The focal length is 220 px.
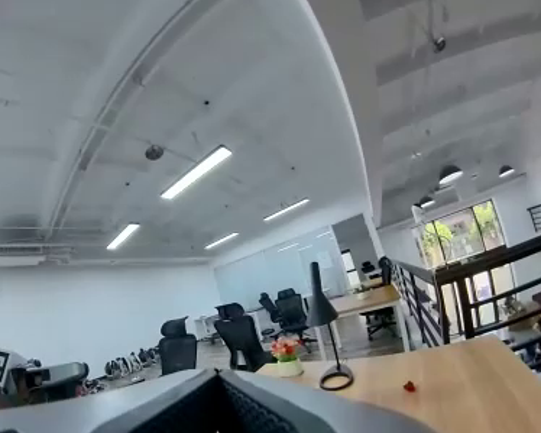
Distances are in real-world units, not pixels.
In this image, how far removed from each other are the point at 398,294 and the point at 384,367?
5.321ft

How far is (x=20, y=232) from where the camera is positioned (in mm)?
2570

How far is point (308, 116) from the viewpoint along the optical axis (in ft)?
12.334

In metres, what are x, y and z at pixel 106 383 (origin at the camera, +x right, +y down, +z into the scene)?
(-3.334, 3.385, 2.821)

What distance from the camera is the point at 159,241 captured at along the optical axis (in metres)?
5.646

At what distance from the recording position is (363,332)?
3365 mm

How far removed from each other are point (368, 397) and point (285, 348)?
17.63 inches

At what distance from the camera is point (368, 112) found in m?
1.519

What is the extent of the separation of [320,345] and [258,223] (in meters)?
4.711

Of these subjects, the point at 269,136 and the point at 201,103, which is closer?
the point at 201,103

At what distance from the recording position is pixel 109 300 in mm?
4022

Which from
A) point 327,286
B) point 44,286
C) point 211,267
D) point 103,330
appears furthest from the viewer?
point 211,267

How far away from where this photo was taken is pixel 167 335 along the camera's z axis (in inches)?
59.98

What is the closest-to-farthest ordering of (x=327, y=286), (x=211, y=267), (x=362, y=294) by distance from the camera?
(x=362, y=294), (x=327, y=286), (x=211, y=267)

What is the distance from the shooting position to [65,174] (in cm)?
224.0

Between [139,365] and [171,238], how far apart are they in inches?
144.23

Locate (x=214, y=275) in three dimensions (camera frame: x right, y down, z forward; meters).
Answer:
(-1.851, 1.978, 6.972)

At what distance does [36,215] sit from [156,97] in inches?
119.29

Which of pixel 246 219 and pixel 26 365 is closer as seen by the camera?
pixel 26 365

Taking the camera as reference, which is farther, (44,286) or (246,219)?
(246,219)

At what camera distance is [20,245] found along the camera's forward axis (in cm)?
233.9

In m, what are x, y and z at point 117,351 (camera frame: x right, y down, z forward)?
(-3.453, 3.016, 3.556)

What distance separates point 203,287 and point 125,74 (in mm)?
6390
